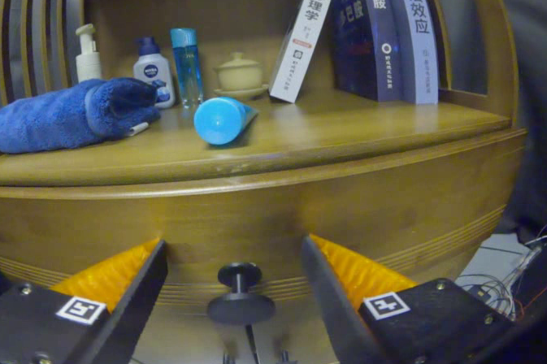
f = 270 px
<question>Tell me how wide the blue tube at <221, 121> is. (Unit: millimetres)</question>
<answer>36 mm</answer>
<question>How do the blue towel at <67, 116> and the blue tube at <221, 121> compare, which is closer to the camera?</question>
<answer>the blue tube</answer>
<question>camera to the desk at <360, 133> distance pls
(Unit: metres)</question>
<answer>0.170 m</answer>
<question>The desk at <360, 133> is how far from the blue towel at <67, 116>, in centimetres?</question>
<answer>23.5 cm</answer>
